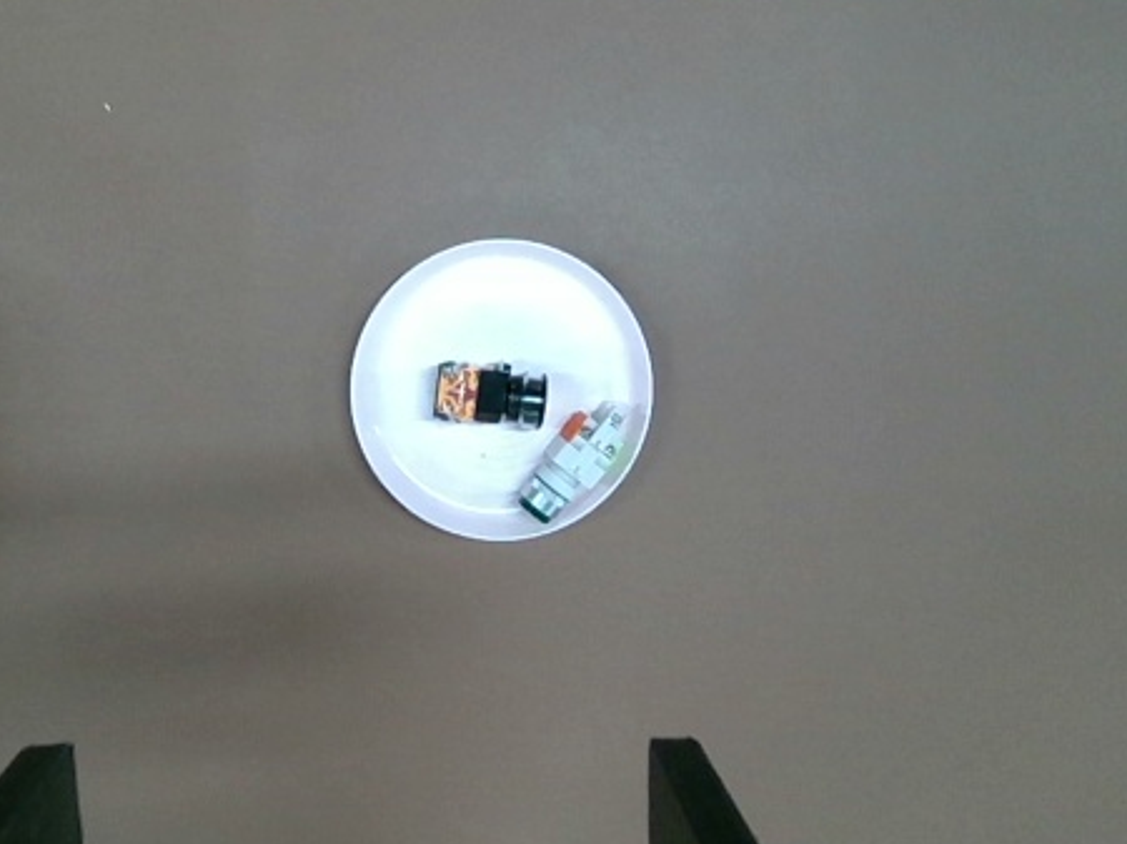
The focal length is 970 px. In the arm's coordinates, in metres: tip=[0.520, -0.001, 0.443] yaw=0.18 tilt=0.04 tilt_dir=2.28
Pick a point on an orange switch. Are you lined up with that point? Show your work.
Orange switch: pixel (492, 394)
Where the gripper would land: (418, 446)
Offset right in the picture: about 0.045 m
Offset up in the picture: about 0.034 m
Picture right, in the arm's axes = (cos(yaw), sin(yaw)) = (cos(0.18), sin(0.18)) = (0.984, 0.179)
Picture up, in the arm's axes = (-sin(yaw), cos(yaw)) = (-0.179, 0.984)
Move = offset right * picture right + offset up * picture up = 0.045 * (0.984, 0.179) + 0.034 * (-0.179, 0.984) = (0.038, 0.042) m
Goal = tip + move = (0.520, -0.001) + (0.038, 0.042) = (0.558, 0.041) m
Length of the move = sqrt(0.038^2 + 0.042^2) = 0.057 m
Lined up (within 0.02 m)? 0.057 >= 0.02, so no
